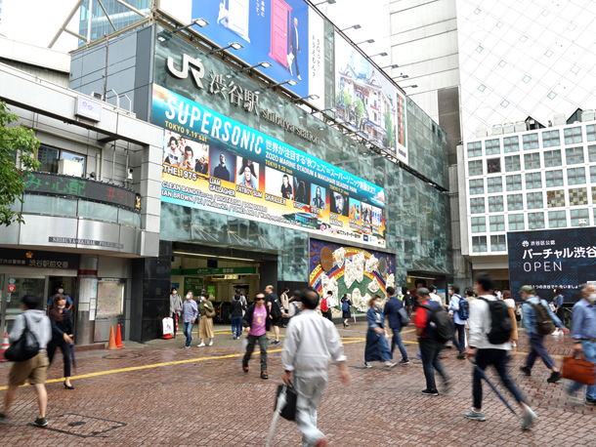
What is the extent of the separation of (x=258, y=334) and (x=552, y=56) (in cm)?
5271

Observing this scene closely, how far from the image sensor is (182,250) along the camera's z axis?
1911cm

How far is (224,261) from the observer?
983 inches

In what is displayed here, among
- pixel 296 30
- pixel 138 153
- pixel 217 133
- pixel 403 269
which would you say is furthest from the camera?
pixel 403 269

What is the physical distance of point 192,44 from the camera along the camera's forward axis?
20812 millimetres

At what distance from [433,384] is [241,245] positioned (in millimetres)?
13787

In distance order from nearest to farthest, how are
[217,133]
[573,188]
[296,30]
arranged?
[217,133] → [296,30] → [573,188]

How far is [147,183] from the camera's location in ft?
54.9

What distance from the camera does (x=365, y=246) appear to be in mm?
30328

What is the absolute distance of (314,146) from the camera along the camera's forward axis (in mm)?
26844

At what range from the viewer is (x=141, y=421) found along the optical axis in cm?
633

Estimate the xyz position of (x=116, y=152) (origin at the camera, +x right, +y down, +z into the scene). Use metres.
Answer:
(-6.17, -2.41, 16.88)

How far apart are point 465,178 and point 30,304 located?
150 feet

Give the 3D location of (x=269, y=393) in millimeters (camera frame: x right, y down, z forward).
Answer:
(-461, 2728, 7926)

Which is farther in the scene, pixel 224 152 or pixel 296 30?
pixel 296 30

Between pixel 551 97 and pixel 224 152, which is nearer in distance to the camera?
pixel 224 152

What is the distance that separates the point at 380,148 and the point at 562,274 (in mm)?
15973

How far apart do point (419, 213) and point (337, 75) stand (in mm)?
14548

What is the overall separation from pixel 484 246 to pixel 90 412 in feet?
145

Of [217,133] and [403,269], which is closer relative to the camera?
[217,133]

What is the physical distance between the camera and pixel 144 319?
16.2 meters

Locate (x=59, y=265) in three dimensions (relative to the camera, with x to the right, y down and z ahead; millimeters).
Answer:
(-7039, 1252, 14594)

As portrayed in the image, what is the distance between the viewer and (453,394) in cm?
767
